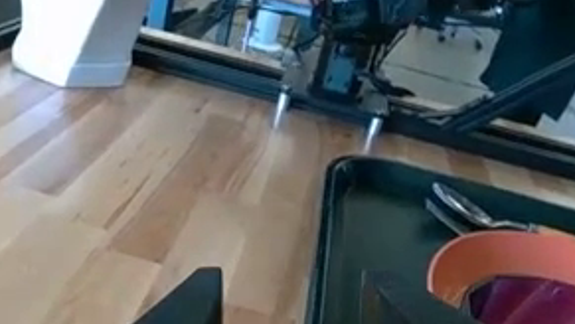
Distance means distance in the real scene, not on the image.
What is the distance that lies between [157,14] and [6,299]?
158.3 cm

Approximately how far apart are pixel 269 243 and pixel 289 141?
206 millimetres

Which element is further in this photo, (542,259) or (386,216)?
(386,216)

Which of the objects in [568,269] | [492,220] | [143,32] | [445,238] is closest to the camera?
[568,269]

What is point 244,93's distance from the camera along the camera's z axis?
0.75 meters

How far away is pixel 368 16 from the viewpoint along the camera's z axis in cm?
58.9

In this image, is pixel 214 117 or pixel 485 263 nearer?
pixel 485 263

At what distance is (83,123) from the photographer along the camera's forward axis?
56.7cm

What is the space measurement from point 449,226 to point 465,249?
0.356 ft

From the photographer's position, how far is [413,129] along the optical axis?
0.75 meters

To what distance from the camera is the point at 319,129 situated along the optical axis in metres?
0.71

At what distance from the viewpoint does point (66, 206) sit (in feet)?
1.42

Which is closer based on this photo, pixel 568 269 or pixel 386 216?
pixel 568 269

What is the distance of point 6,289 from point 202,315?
300mm

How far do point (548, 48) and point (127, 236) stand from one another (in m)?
1.76

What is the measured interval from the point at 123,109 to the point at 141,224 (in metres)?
0.21

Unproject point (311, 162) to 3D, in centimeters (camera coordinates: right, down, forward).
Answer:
(2.1, 0.1, 61.2)

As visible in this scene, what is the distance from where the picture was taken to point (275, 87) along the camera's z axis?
0.75 m

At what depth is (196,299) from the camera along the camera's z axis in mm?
89

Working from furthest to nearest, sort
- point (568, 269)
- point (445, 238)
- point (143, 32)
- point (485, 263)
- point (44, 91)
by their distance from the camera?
point (143, 32), point (44, 91), point (445, 238), point (568, 269), point (485, 263)

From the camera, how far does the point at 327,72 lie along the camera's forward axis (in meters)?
0.74

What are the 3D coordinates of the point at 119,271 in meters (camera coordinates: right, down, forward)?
(-0.103, 0.067, 0.382)

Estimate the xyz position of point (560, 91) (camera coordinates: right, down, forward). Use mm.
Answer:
(296, -76, 723)
